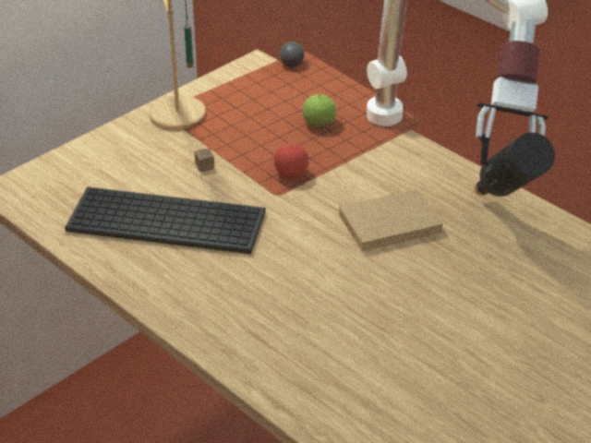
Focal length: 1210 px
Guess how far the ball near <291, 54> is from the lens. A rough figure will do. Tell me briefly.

9 feet.

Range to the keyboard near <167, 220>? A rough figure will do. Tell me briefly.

It's 7 feet away.

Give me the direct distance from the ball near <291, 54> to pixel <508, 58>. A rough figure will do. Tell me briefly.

My estimate is 2 feet.

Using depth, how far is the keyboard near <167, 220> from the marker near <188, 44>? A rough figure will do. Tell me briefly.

Approximately 1 foot.

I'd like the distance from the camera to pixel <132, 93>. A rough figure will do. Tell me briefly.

Close to 10 feet.

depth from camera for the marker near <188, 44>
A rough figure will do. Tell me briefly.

The camera is 8 feet from the marker near <188, 44>.

